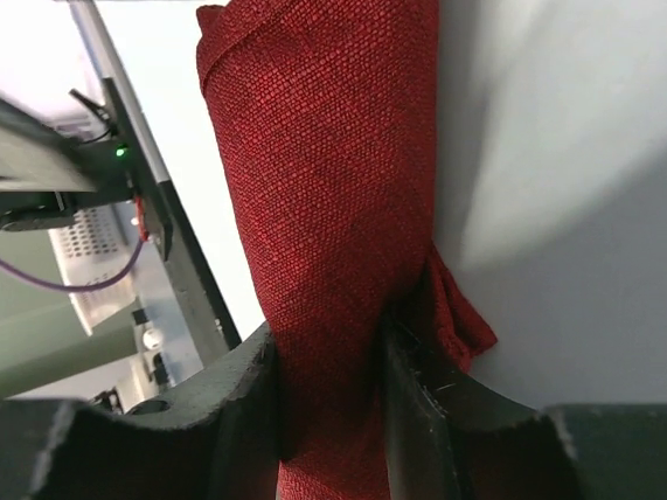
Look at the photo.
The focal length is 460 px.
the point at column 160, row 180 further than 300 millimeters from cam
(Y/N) Y
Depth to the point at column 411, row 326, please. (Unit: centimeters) Estimated at 13.8 centimeters.
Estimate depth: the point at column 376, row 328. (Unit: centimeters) It's about 12.5 centimeters away.
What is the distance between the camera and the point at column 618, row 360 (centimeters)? Roughly 10.0 centimeters.
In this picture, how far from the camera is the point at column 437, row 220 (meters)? 0.137 meters from the camera.
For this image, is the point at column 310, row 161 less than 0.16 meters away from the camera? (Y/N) Y
